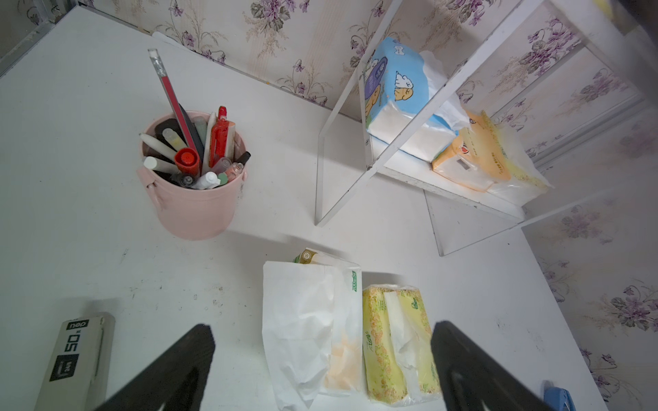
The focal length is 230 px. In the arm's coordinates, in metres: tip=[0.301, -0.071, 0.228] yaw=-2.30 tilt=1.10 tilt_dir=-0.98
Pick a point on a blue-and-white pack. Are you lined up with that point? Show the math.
Blue-and-white pack: pixel (403, 74)
Where the gripper would land if it went straight down: (240, 352)
Gap right in the picture ≈ 0.097 m
Gap up in the picture ≈ 0.246 m
Picture right, in the arm's axes = (cos(yaw), sin(yaw)) = (cos(-2.30), sin(-2.30)) = (-0.666, -0.746)
Picture up, in the arm's axes = (-sin(yaw), cos(yaw)) = (0.746, -0.666)
Move = gap right × picture right + gap up × picture up = 0.097 × (-0.666, -0.746) + 0.246 × (0.746, -0.666) = (0.119, -0.236) m
Target = tip + move = (0.301, -0.071) + (0.119, -0.236) = (0.420, -0.307) m
Length of the move = √(0.119² + (-0.236)²) = 0.264 m
Lined up (within 0.02 m)? 0.264 ≥ 0.02, so no
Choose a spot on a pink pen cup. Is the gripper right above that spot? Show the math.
Pink pen cup: pixel (195, 213)
Where the gripper would land if it went straight down: (240, 352)
Gap right in the picture ≈ -0.077 m
Gap up in the picture ≈ 0.111 m
Picture right, in the arm's axes = (cos(yaw), sin(yaw)) = (cos(-2.30), sin(-2.30)) = (-0.666, -0.746)
Picture up, in the arm's axes = (-sin(yaw), cos(yaw)) = (0.746, -0.666)
Move = gap right × picture right + gap up × picture up = -0.077 × (-0.666, -0.746) + 0.111 × (0.746, -0.666) = (0.134, -0.016) m
Target = tip + move = (0.301, -0.071) + (0.134, -0.016) = (0.435, -0.087) m
Length of the move = √(0.134² + (-0.016)²) = 0.135 m
Lined up (within 0.02 m)? 0.135 ≥ 0.02, so no
